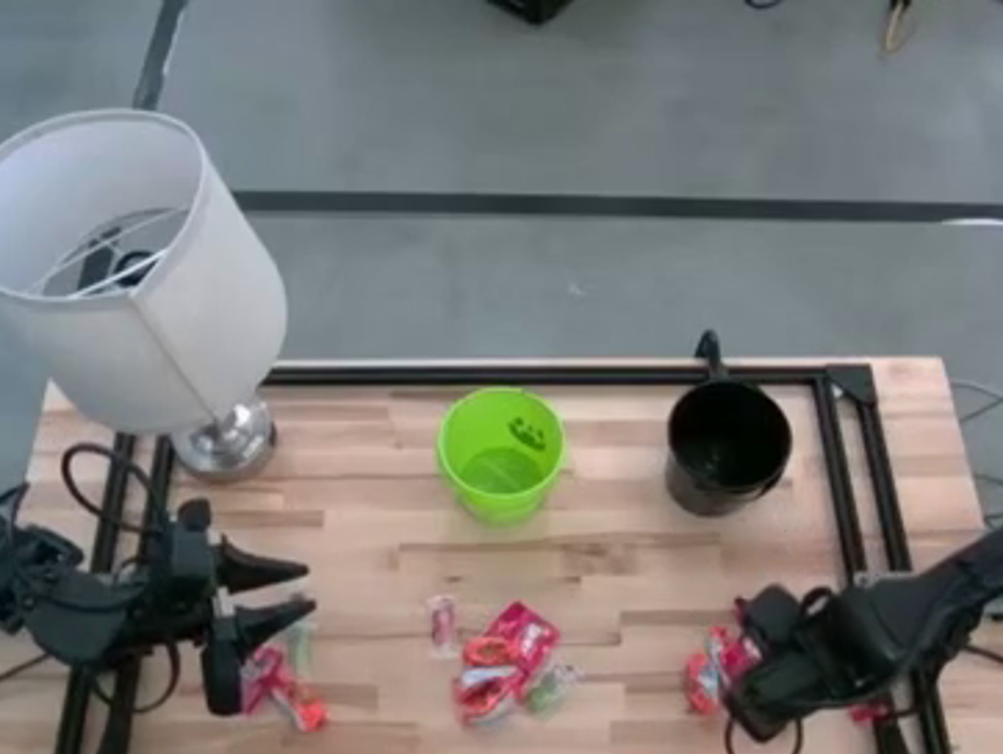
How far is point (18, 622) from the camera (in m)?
0.653
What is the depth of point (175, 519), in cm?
70.0
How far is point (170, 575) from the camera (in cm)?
66.7
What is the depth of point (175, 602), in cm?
68.1
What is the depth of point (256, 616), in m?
0.725
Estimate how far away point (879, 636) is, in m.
0.715
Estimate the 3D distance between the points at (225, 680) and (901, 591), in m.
0.542
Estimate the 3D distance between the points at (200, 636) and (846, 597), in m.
0.534
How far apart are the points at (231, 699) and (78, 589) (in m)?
0.145
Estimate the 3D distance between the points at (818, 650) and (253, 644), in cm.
48.5
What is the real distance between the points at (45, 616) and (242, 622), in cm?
14.8
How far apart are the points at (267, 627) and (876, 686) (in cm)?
51.2
